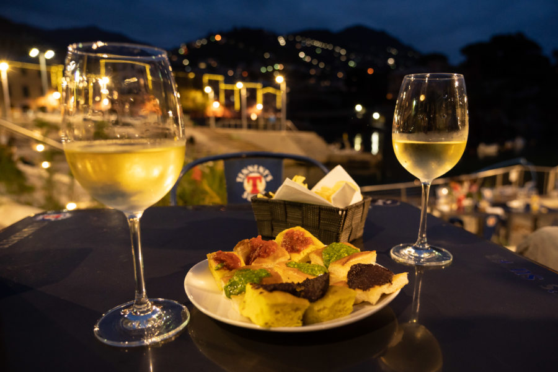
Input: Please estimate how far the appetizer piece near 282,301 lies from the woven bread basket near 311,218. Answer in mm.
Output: 239 mm.
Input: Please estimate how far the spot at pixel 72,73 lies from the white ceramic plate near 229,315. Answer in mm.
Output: 232 mm.
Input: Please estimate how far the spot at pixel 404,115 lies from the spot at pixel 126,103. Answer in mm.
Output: 347 mm.
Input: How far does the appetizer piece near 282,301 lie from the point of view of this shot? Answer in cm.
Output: 33.3 cm.
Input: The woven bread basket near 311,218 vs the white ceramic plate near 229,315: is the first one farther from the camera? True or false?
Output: True.
